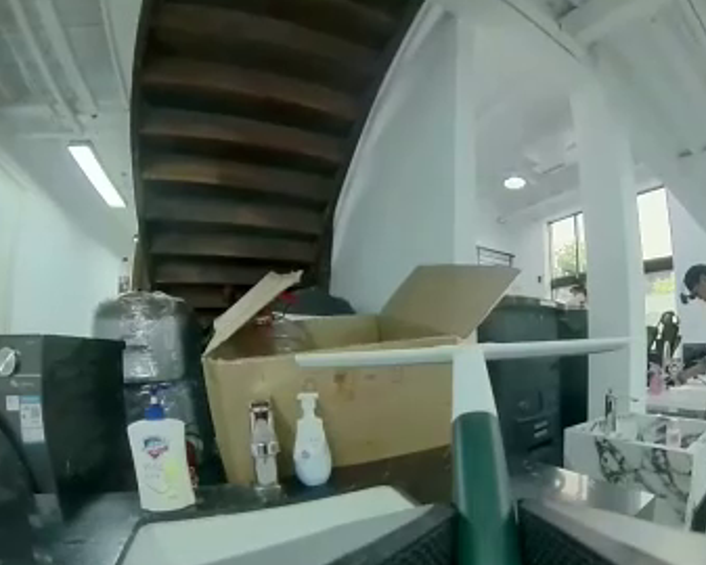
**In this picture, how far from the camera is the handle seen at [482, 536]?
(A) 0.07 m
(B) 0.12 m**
A

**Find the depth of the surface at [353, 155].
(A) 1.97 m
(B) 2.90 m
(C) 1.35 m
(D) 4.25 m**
A

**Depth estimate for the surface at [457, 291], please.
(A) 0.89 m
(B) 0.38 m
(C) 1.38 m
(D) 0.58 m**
A

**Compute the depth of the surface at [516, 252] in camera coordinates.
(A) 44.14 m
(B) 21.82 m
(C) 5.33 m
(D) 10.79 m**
C

